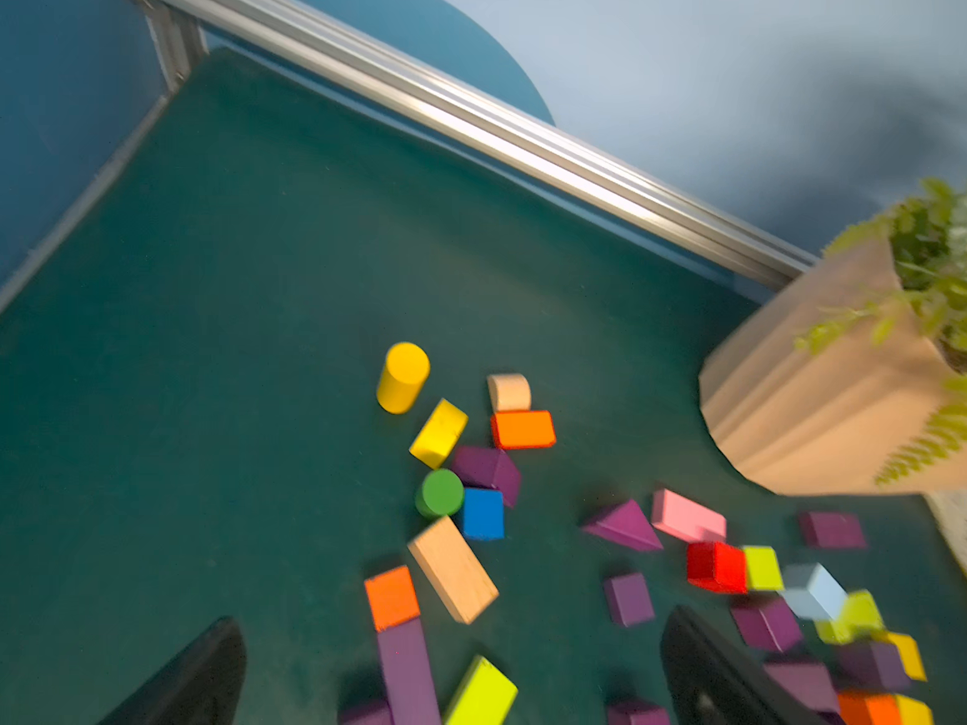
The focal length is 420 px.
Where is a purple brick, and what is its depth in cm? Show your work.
Pixel: (402, 640)
Edges: (384, 680), (430, 671)
Apparent size = √((430 - 384)² + (680 - 671)²) = 47 px
True size ≈ 2.9 cm
Distance = focal length × true size / apparent size = 420 × 2.9 / 47 = 25.9 cm
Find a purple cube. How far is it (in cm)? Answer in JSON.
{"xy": [627, 593], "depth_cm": 31.6}
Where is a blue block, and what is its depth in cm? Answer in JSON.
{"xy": [481, 502], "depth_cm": 29.7}
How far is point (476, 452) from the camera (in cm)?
32.6
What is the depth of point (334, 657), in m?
0.267
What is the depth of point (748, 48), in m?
0.329
